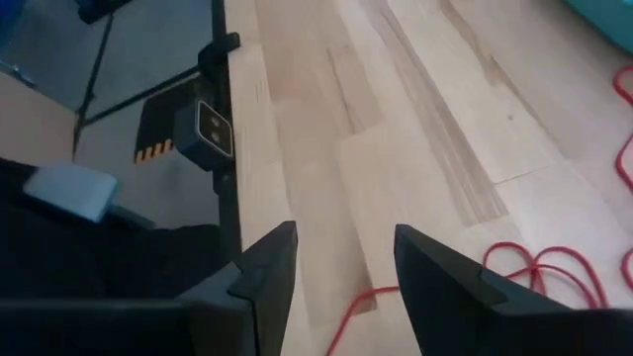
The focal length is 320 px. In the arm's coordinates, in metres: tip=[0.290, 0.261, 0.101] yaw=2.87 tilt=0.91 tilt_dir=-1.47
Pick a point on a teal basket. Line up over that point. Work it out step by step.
Teal basket: at (616, 28)
Where the gripper would land: (409, 283)
Error right in the image ~ 0.150 m
Error up in the image ~ 0.147 m
Image right, in the arm's axes = (cos(yaw), sin(yaw)) = (cos(2.87), sin(2.87)) = (-0.963, 0.268)
Image up, in the arm's axes = (-sin(yaw), cos(yaw)) = (-0.268, -0.963)
Move = error right * image right + error up * image up = 0.150 * (-0.963, 0.268) + 0.147 * (-0.268, -0.963) = (-0.184, -0.101) m
Target = tip + move = (0.290, 0.261) + (-0.184, -0.101) = (0.106, 0.160) m
Length of the move = sqrt((-0.184)**2 + (-0.101)**2) = 0.210 m
Lined up already (within 0.02 m)? 0.210 >= 0.02, so no
